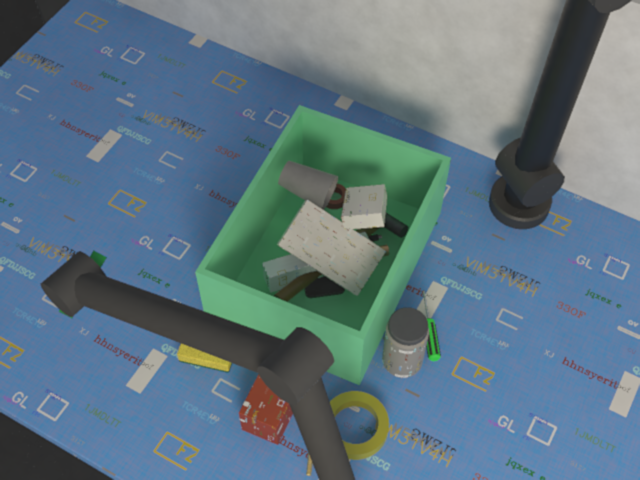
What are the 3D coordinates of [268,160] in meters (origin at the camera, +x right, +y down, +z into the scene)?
(-0.092, -0.142, 1.633)

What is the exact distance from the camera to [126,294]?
111.6cm

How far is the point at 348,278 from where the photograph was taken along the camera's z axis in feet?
5.281

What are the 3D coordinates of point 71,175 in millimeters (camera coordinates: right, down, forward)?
(-496, -129, 1827)

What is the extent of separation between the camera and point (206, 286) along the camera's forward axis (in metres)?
1.531

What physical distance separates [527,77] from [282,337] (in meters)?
0.636

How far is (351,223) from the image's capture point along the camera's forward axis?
1.597 m

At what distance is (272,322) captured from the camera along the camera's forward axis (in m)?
1.530

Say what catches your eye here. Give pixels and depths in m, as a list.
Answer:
- cup (308, 183): 1.596 m

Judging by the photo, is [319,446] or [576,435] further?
[576,435]

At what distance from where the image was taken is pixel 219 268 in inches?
62.10

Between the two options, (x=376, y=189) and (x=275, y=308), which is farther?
(x=376, y=189)

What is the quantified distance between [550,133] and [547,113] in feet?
0.156

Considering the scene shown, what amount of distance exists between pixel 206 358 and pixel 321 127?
0.479 m

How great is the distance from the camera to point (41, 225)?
5.777 ft

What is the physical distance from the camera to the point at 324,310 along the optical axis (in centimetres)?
165.6

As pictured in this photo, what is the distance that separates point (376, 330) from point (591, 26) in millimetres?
587
